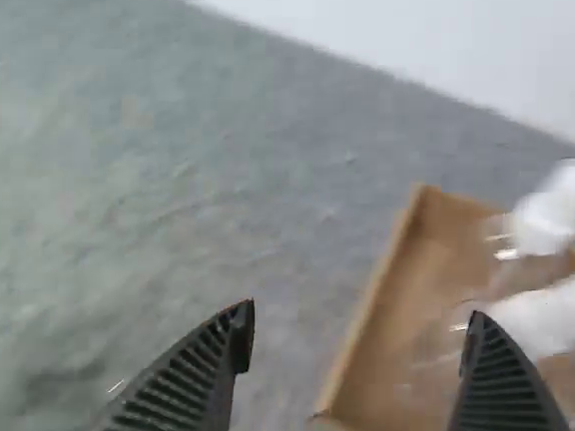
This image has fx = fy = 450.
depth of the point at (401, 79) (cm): 50
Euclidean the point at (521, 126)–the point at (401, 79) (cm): 14
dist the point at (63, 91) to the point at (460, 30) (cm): 39
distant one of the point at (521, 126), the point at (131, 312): point at (521, 126)
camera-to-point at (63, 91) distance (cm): 44
